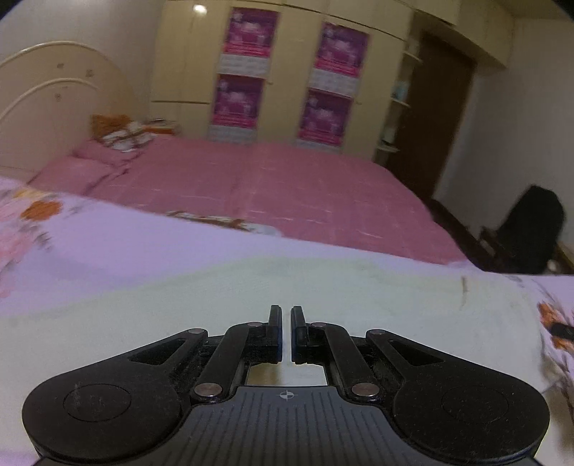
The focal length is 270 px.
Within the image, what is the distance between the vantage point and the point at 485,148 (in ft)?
7.563

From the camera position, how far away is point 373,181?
1483 mm

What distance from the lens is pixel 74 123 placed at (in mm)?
1011

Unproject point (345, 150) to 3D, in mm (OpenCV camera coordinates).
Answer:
(555, -928, 2337)

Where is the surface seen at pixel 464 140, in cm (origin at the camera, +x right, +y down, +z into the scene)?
(224.6, -138.6, 264.0)

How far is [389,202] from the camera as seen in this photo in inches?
49.31

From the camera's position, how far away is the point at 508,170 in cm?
199.7

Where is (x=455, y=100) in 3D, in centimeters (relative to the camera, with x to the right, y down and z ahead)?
(205.5, -181.3, 241.6)

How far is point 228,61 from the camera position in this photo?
1.813 metres

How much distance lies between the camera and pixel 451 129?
263.4 centimetres

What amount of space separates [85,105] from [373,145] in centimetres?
235.0

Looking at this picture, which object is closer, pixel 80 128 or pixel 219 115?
pixel 80 128

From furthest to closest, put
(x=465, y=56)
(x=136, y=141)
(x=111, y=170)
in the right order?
(x=465, y=56) > (x=136, y=141) > (x=111, y=170)

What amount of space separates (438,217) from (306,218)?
2.757 metres

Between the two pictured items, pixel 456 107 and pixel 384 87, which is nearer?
pixel 384 87

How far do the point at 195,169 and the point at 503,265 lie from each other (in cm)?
248.4

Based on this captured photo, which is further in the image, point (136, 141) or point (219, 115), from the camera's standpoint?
point (219, 115)

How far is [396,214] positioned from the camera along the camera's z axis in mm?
1144

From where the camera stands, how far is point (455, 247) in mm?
1018

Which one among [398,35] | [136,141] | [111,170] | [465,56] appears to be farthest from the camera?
[465,56]

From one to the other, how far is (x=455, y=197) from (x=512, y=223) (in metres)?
1.168

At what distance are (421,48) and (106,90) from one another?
3017 mm

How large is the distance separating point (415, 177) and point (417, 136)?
21.08 inches
